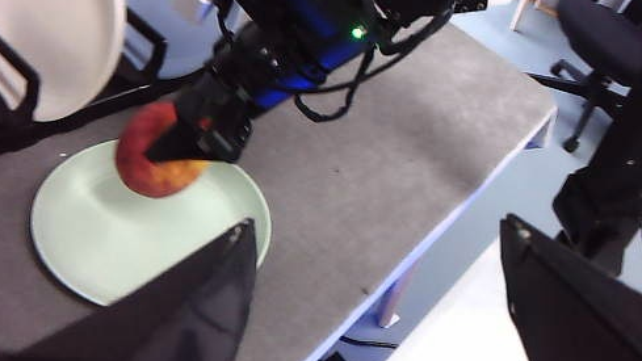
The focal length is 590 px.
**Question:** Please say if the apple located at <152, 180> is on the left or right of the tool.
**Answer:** left

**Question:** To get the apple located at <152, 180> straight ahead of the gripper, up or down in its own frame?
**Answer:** down

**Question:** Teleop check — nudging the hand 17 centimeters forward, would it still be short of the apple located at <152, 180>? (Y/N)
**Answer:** Y

